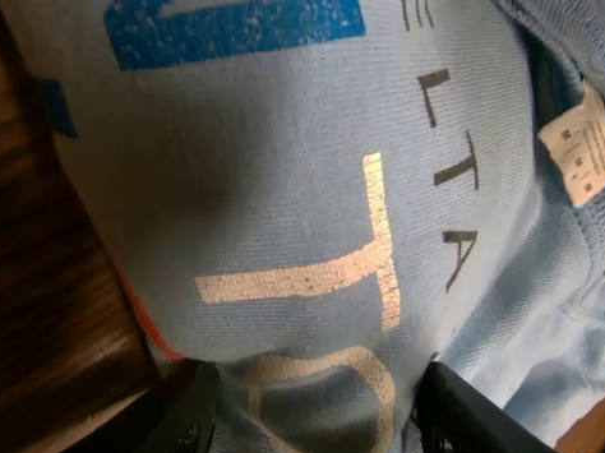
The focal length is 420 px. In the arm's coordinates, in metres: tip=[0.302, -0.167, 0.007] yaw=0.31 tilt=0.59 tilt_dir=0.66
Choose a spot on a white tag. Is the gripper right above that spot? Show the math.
White tag: at (580, 138)
Where the gripper would land: (315, 377)
Gap right in the picture: about 0.087 m
Gap up in the picture: about 0.053 m
Picture right, in the arm's axes = (cos(yaw), sin(yaw)) = (cos(0.31), sin(0.31)) = (0.952, 0.305)
Picture up, in the arm's axes = (-sin(yaw), cos(yaw)) = (-0.305, 0.952)
Move = gap right * picture right + gap up * picture up = 0.087 * (0.952, 0.305) + 0.053 * (-0.305, 0.952) = (0.067, 0.077) m
Target = tip + move = (0.302, -0.167) + (0.067, 0.077) = (0.369, -0.090) m
Distance to move = sqrt(0.067^2 + 0.077^2) = 0.102 m
Lined up (within 0.02 m)? 0.102 >= 0.02, so no
